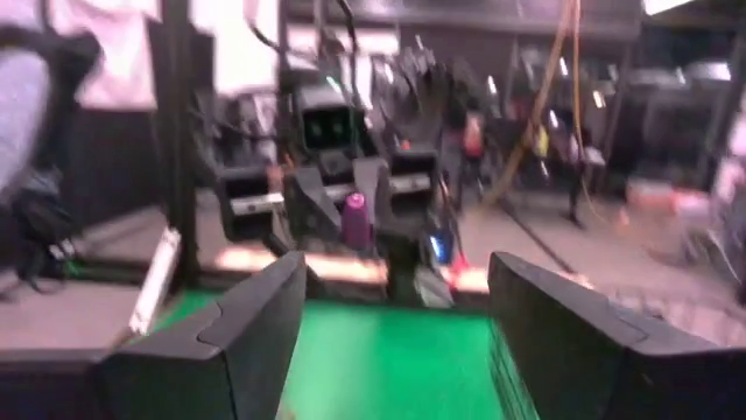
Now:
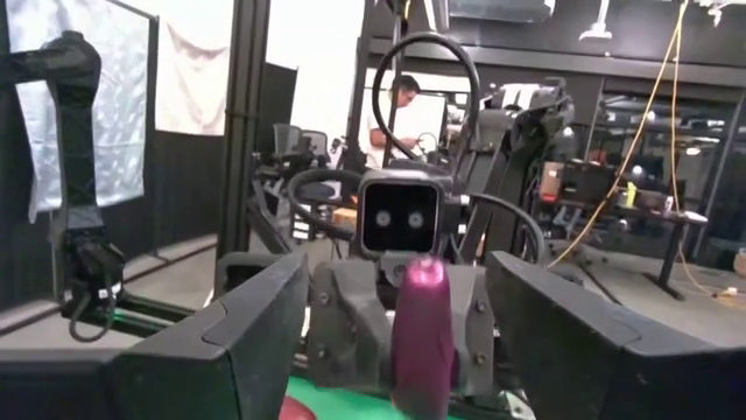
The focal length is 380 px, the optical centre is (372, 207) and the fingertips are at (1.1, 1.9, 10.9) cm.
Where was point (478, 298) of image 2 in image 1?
[382, 179]
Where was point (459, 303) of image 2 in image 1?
[370, 187]
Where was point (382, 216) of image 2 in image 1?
[316, 129]
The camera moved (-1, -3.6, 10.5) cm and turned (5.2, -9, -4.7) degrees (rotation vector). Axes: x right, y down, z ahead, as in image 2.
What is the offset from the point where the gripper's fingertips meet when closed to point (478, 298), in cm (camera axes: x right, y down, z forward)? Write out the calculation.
In image 1: (382, 179)
Lens distortion: small
Without the rotation = (382, 179) rotated by (-5.2, 9, 4.7) degrees = (443, 217)
Parallax in y = 217 − 298 = -81 px
Pixels from centre = 217 − 207 = 10 px
Depth = (focal length × move down − pixels from centre × move ahead) / parallax = (380 × (-3.6) − 10 × 10.5) / (-81) = (-1368 − 105) / (-81) = -1473 / (-81) = 18.2 cm
Right of the camera = (x − centre x) × depth / focal length = (478 − 372) × 18.2 / 380 = 5.1 cm
Down from the camera = (y − centre y) × depth / focal length = (298 − 207) × 18.2 / 380 = 4.4 cm
Offset = (right, down, depth) − fingertips = (5.1, 4.4, 18.2) − (1.1, 1.9, 10.9) = (4.0, 2.5, 7.3) cm
If I closed now, would that point be between the fingertips? no
